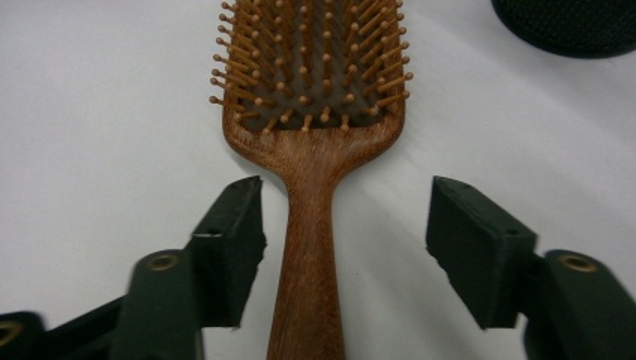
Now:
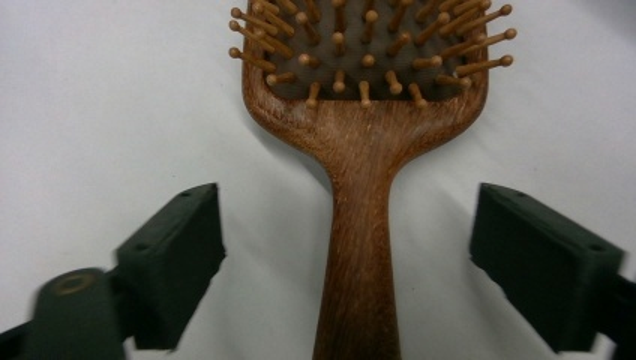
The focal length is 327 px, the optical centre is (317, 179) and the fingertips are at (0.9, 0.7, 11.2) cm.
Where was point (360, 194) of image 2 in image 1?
[306, 197]
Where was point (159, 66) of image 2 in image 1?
[163, 113]
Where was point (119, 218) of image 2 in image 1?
[130, 228]
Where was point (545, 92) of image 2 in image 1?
[457, 116]
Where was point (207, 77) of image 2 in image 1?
[199, 119]
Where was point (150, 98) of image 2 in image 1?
[155, 137]
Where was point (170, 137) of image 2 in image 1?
[170, 165]
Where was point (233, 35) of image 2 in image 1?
[213, 88]
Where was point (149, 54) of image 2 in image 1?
[155, 105]
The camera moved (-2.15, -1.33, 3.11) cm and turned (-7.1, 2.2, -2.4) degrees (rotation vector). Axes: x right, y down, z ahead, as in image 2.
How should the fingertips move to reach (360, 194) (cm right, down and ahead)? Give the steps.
Same point in image 1: (306, 197)
Lens distortion: small
With the camera's turn undone = (306, 197) rotated by (7.1, -2.2, 2.4) degrees = (293, 156)
Parallax in x = 293 - 360 = -67 px
Pixels from centre = 293 - 317 = -24 px
Depth = (focal length * move right - pixels from centre * move ahead) / parallax = (327 * (-2.15) - (-24) * 3.11) / (-67) = (-703.05 - (-74.64)) / (-67) = -628.41 / (-67) = 9.4 cm
Right of the camera = (x - centre x) * depth / focal length = (360 - 317) * 9.4 / 327 = 1.2 cm
Down from the camera = (y - centre y) * depth / focal length = (194 - 179) * 9.4 / 327 = 0.4 cm
Offset = (right, down, depth) - fingertips = (1.2, 0.4, 9.4) - (0.9, 0.7, 11.2) = (0.3, -0.3, -1.8) cm
Is that point where the fingertips would close? yes
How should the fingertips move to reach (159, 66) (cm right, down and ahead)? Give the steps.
Same point in image 1: (163, 113)
Lens distortion: small
With the camera's turn undone = (163, 113) rotated by (7.1, -2.2, 2.4) degrees = (146, 61)
Parallax in x = 146 - 159 = -13 px
Pixels from centre = 146 - 317 = -171 px
Depth = (focal length * move right - pixels from centre * move ahead) / parallax = (327 * (-2.15) - (-171) * 3.11) / (-13) = (-703.05 - (-531.81)) / (-13) = -171.24 / (-13) = 13.2 cm
Right of the camera = (x - centre x) * depth / focal length = (159 - 317) * 13.2 / 327 = -6.4 cm
Down from the camera = (y - centre y) * depth / focal length = (66 - 179) * 13.2 / 327 = -4.6 cm
Offset = (right, down, depth) - fingertips = (-6.4, -4.6, 13.2) - (0.9, 0.7, 11.2) = (-7.3, -5.3, 2.0) cm
Is that point where the fingertips would close? no
